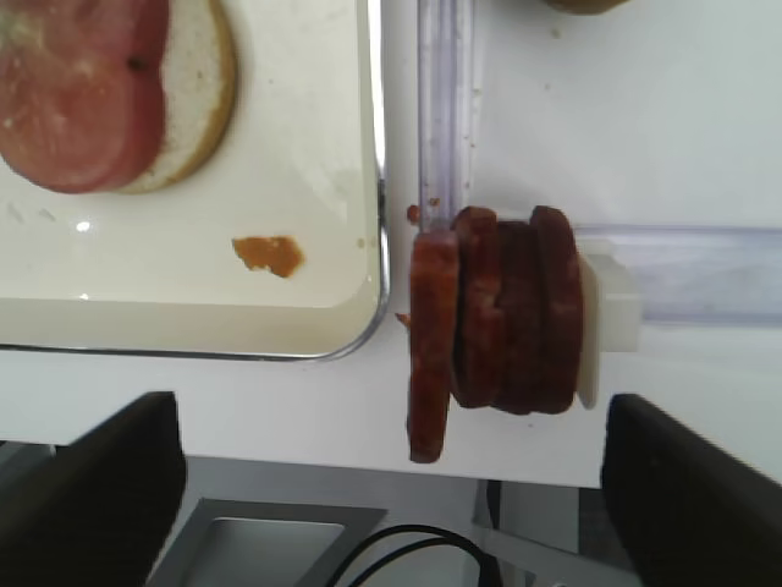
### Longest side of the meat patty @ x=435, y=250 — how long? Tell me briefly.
Roughly 5.8 cm at its longest.

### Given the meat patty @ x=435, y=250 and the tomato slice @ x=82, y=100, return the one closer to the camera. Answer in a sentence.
The nearer one is the meat patty.

